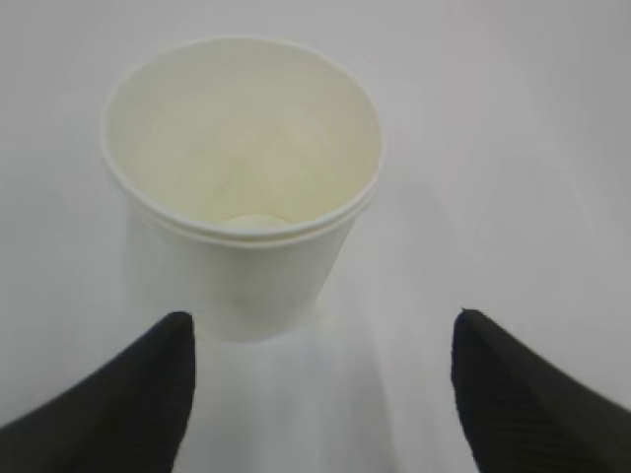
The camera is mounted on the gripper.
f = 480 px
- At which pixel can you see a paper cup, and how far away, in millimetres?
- (244, 176), 184 millimetres
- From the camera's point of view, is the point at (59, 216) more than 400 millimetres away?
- nope
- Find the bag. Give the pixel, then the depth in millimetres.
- I can't spot any bag.
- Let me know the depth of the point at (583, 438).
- 68 millimetres
